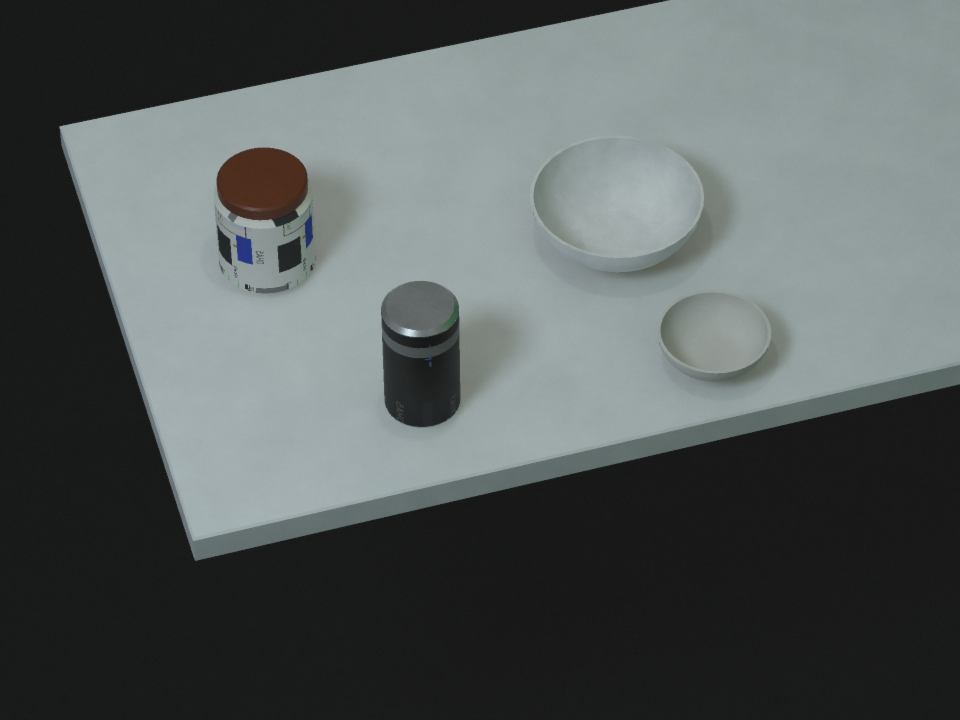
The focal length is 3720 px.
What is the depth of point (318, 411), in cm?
322.8
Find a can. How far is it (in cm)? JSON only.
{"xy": [421, 353], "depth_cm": 314.0}
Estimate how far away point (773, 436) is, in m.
4.091
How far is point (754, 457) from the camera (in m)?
4.070
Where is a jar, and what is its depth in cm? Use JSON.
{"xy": [264, 220], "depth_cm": 325.6}
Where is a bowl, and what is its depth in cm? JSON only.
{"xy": [713, 335], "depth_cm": 328.0}
